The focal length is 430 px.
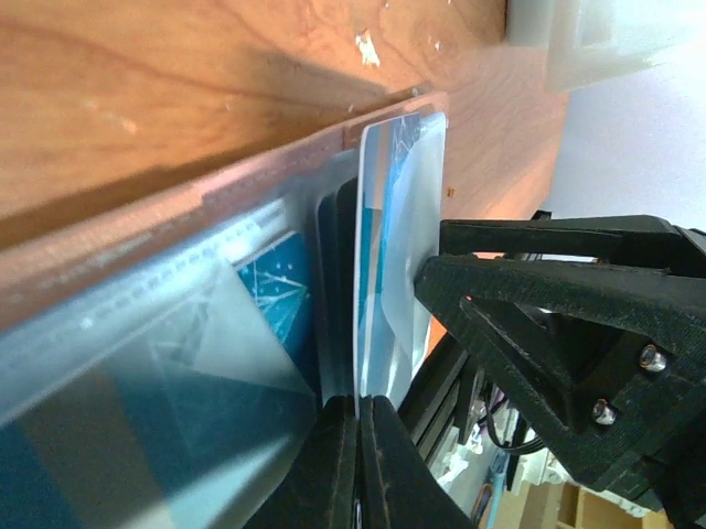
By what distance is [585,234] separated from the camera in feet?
0.473

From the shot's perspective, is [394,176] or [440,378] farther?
[440,378]

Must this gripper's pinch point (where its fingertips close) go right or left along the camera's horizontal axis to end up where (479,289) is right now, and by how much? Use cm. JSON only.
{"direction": "right", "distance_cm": 3.6}

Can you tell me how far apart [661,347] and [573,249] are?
4.9 cm

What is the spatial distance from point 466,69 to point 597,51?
57 millimetres

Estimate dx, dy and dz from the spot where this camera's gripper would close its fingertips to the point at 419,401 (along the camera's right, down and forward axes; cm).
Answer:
(3.7, 3.9, 13.8)

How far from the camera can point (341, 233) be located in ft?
0.311

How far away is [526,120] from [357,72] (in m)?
0.243

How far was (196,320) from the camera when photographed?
0.064 m

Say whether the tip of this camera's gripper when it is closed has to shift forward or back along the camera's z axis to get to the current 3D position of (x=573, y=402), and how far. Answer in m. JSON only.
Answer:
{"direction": "forward", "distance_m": 0.035}

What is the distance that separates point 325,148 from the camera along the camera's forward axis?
0.090m

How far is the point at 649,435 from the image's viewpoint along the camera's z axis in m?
0.110

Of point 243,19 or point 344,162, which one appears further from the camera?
point 344,162

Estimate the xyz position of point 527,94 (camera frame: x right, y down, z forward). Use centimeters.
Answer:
(11.7, -11.3, 28.2)

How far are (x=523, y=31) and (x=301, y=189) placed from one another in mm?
166

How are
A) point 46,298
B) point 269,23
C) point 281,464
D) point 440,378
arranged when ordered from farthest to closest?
1. point 440,378
2. point 281,464
3. point 269,23
4. point 46,298

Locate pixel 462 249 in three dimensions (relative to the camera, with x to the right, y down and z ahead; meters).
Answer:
(0.041, -0.006, 0.156)

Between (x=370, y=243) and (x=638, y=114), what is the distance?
22.56 inches

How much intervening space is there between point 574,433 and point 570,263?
1.91 inches

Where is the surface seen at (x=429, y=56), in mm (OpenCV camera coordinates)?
(24, -64, 131)

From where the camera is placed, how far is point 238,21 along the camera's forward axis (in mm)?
65

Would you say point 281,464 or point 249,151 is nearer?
point 249,151

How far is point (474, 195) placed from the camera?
0.217m

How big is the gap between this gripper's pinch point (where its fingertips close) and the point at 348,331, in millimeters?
21

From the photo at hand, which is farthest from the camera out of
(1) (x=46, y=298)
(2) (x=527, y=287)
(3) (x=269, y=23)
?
(2) (x=527, y=287)

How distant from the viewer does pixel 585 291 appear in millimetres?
110

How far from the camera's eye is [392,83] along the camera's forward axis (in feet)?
0.372
